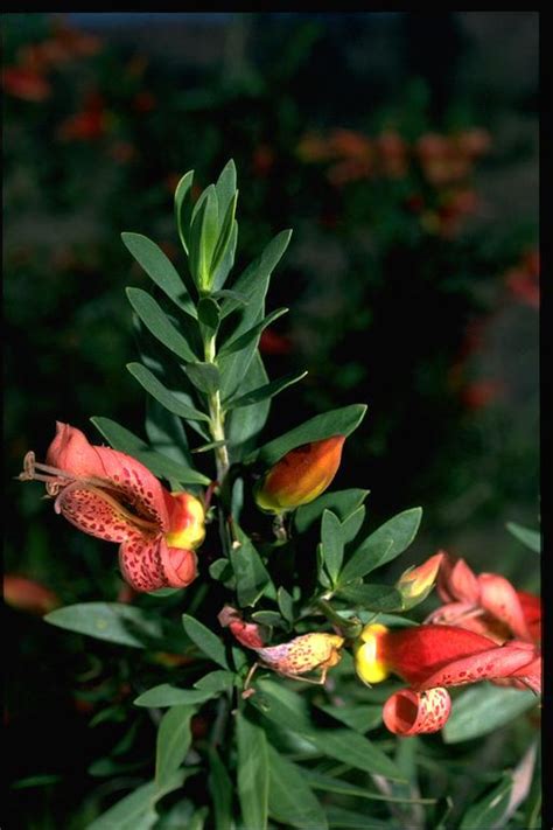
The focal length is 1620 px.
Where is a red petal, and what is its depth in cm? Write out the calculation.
Location: (110, 472)
Opposite edges: (55, 438), (167, 508)
Size in the image = √((167 − 55)² + (508 − 438)²) = 132 px
True size ≈ 2.0 cm
Depth = focal length × true size ÷ size in the image = 1620 × 2.0 ÷ 132 = 24.5 cm
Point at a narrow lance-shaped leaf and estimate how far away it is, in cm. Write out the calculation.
Location: (147, 453)
Opposite edges: (90, 419), (208, 483)
Size in the image = √((208 − 90)² + (483 − 419)²) = 134 px
True size ≈ 2.1 cm
Depth = focal length × true size ÷ size in the image = 1620 × 2.1 ÷ 134 = 25.4 cm
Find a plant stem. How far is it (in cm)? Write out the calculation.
Location: (217, 419)
Opposite edges: (209, 339), (222, 482)
Size in the image = √((222 − 209)² + (482 − 339)²) = 144 px
True size ≈ 2.3 cm
Depth = focal length × true size ÷ size in the image = 1620 × 2.3 ÷ 144 = 25.9 cm
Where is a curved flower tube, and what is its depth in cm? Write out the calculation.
Location: (123, 508)
Opposite edges: (48, 450), (195, 569)
Size in the image = √((195 − 48)² + (569 − 450)²) = 189 px
True size ≈ 2.9 cm
Depth = focal length × true size ÷ size in the image = 1620 × 2.9 ÷ 189 = 24.9 cm
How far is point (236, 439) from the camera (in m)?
0.268
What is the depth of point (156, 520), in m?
0.252
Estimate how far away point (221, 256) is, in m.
0.244
